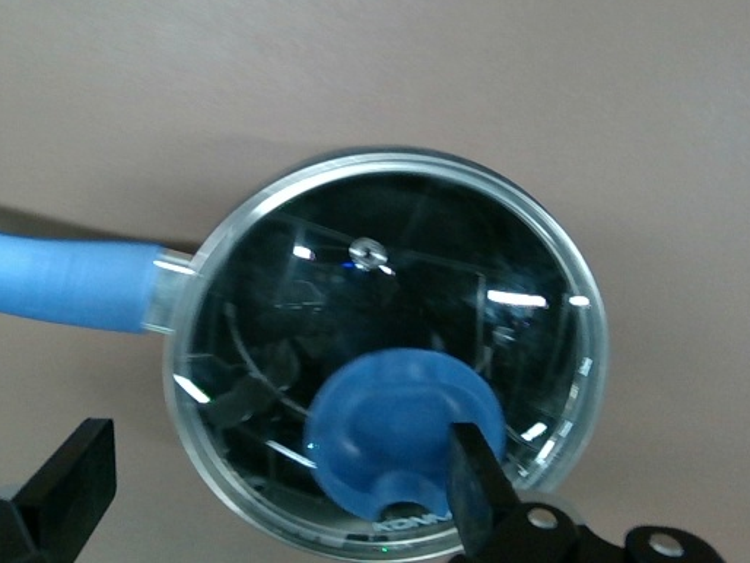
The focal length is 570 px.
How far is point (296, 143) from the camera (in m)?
0.292
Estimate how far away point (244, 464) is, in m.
0.237
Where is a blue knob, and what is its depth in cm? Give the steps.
Location: (390, 423)
Opposite edges: (337, 505), (462, 363)
Span in the image = sqrt((462 - 337)**2 + (505 - 363)**2) = 189 px
Actual span ~ 6.1 cm
Depth = focal length * actual span / span in the image = 570 * 6.1 / 189 = 18.4 cm
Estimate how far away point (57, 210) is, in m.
0.295
